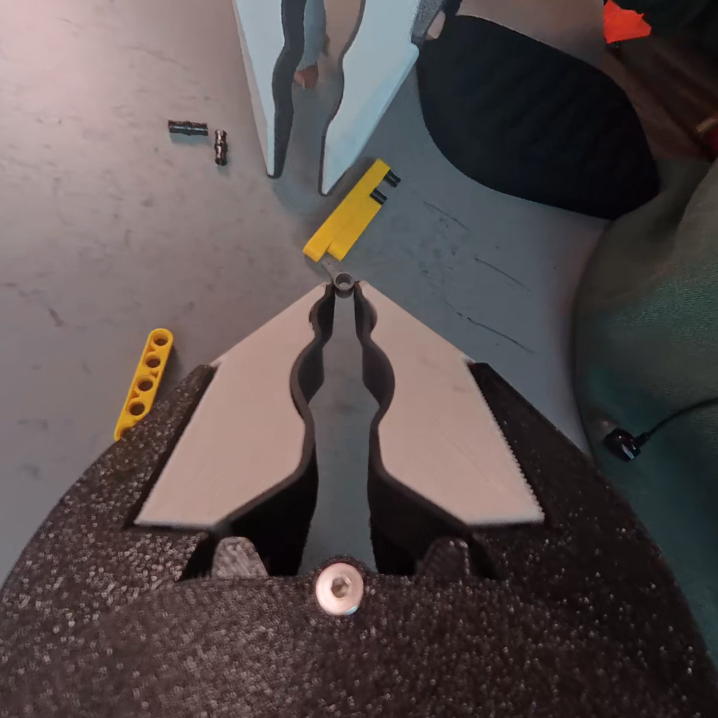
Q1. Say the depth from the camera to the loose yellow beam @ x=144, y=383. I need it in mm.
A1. 140 mm

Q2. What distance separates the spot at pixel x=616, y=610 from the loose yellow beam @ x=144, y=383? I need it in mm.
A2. 138 mm

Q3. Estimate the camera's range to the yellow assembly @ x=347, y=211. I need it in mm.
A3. 185 mm

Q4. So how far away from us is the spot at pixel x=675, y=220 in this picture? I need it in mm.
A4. 242 mm

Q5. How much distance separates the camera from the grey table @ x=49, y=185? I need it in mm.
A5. 144 mm

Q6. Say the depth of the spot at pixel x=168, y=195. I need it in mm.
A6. 161 mm

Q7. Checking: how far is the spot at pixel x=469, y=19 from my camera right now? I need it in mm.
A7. 244 mm

